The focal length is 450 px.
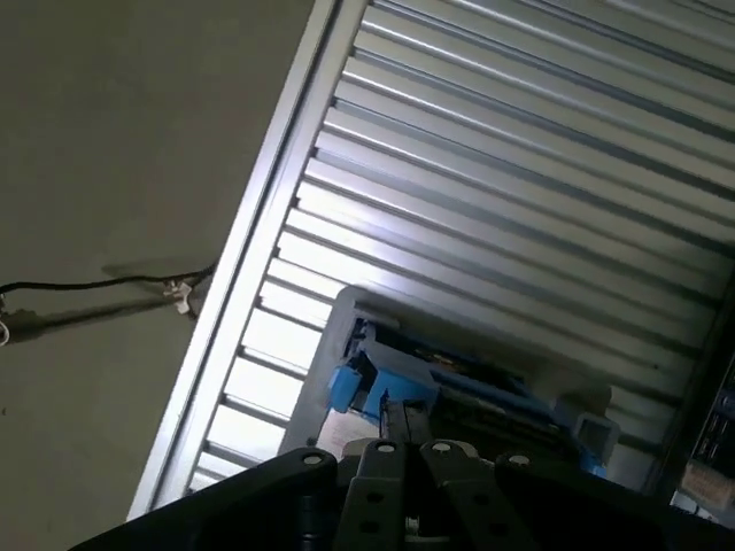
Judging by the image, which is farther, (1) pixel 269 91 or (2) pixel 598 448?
(1) pixel 269 91

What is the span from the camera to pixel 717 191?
330 millimetres

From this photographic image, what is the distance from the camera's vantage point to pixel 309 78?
0.336 metres

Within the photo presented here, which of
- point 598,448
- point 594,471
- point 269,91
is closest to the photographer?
point 594,471

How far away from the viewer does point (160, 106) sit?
1.117 metres

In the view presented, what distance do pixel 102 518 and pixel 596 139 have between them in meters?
1.388

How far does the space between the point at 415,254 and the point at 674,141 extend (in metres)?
0.210

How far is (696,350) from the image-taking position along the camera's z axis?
33.4cm

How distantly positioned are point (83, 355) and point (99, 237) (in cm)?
30.4

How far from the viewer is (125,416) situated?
113.2 centimetres

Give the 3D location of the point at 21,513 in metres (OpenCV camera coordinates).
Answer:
(-0.907, 0.613, 1.162)

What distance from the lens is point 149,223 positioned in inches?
44.04

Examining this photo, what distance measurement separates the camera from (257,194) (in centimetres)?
33.6

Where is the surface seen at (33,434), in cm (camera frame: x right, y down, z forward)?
(-86.6, 40.3, 114.7)

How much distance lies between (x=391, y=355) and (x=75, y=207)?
120.4 cm

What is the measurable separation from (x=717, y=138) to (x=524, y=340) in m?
0.206

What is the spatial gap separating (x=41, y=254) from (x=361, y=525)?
134.3 centimetres

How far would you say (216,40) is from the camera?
111.1cm

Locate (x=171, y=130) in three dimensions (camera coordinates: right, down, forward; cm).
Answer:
(-49.5, -37.0, 111.6)

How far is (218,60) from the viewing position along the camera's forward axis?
1112 millimetres

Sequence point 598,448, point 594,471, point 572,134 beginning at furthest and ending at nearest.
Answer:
point 572,134 > point 598,448 > point 594,471

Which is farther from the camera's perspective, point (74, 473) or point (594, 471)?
point (74, 473)

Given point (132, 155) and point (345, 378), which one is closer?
point (345, 378)
